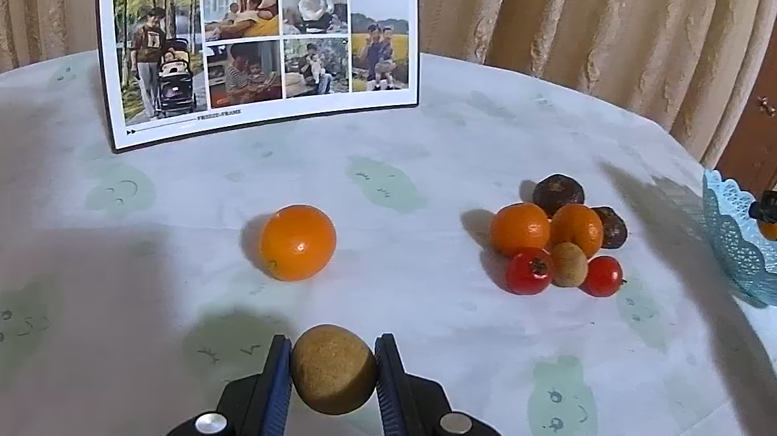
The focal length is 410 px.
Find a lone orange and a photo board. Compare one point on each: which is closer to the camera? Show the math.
Lone orange: at (298, 241), depth ≈ 19.2 cm
Photo board: at (265, 47), depth ≈ 29.8 cm
Compare the depths: 19.2 < 29.8
Closer: lone orange
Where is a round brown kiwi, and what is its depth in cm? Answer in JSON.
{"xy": [332, 369], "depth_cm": 10.6}
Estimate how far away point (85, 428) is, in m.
0.131
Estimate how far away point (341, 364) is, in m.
0.106
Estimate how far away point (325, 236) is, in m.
0.200
